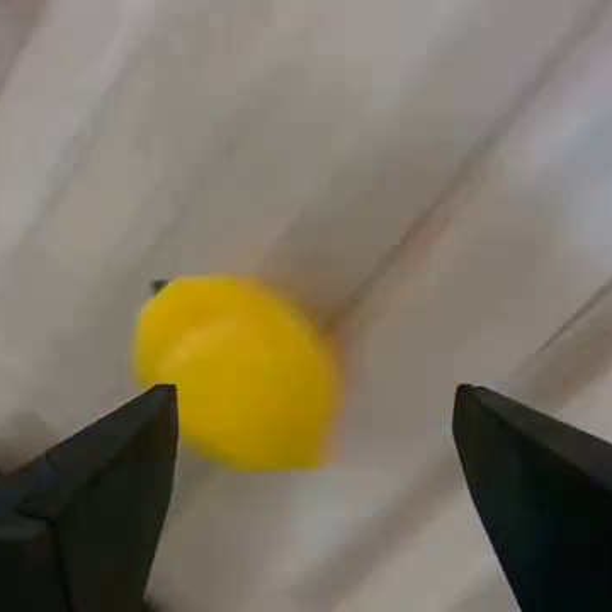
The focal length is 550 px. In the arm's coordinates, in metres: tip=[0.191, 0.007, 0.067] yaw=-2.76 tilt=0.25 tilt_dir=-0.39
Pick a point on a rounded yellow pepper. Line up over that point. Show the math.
Rounded yellow pepper: pixel (237, 369)
Spot straight below the gripper: (342, 328)
Offset right in the picture ≈ -0.028 m
Offset up in the picture ≈ -0.006 m
Picture right, in the arm's axes = (cos(yaw), sin(yaw)) = (cos(-2.76), sin(-2.76)) = (-0.928, -0.372)
Picture up, in the arm's axes = (-sin(yaw), cos(yaw)) = (0.372, -0.928)
Move = offset right × picture right + offset up × picture up = -0.028 × (-0.928, -0.372) + (-0.006) × (0.372, -0.928) = (0.024, 0.016) m
Target = tip + move = (0.191, 0.007) + (0.024, 0.016) = (0.215, 0.023) m
Distance to move = √(0.024² + 0.016²) = 0.029 m
Lined up to begin with (within 0.02 m)? 0.029 ≥ 0.02, so no
